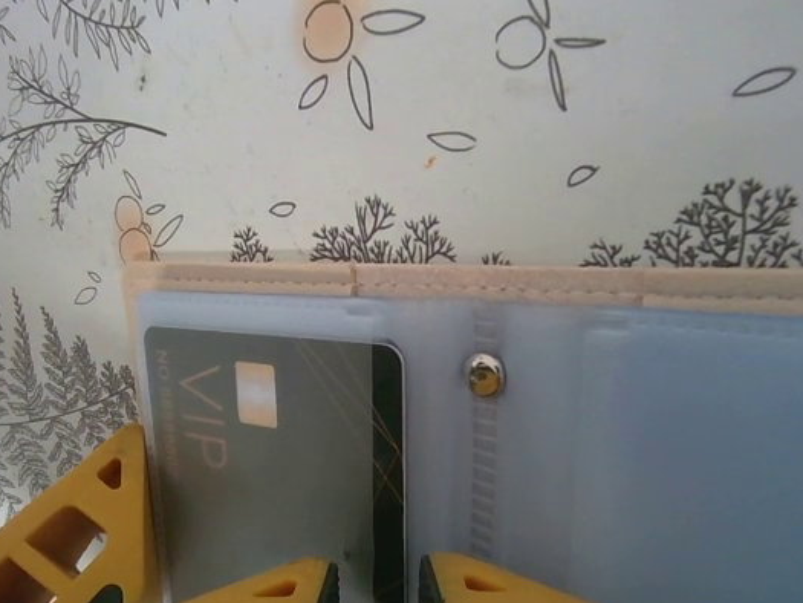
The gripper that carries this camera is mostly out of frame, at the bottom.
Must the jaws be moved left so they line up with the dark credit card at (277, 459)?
Yes
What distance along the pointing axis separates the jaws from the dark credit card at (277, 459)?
~22 mm
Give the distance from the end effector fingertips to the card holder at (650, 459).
~44 mm
